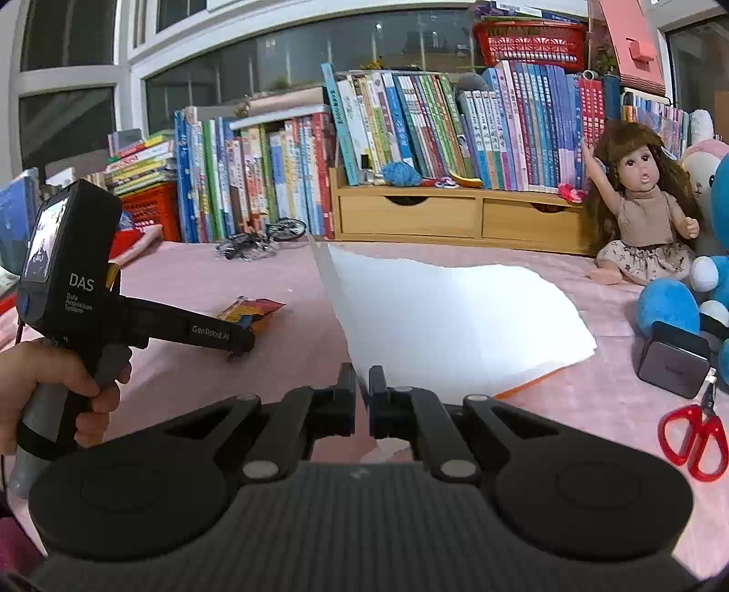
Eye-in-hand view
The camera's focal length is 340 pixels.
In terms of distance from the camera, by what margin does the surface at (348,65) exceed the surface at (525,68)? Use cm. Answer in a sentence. Depth difference is 30.1 centimetres.
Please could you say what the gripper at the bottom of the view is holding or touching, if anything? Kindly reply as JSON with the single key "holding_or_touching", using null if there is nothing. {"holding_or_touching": "white paper-like sheet"}
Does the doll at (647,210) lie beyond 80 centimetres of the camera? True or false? False.
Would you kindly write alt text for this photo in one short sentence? Handheld grippers work over a pale pink table with rows of books and a doll behind.
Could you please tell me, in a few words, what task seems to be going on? Handling a white sheet with grippers
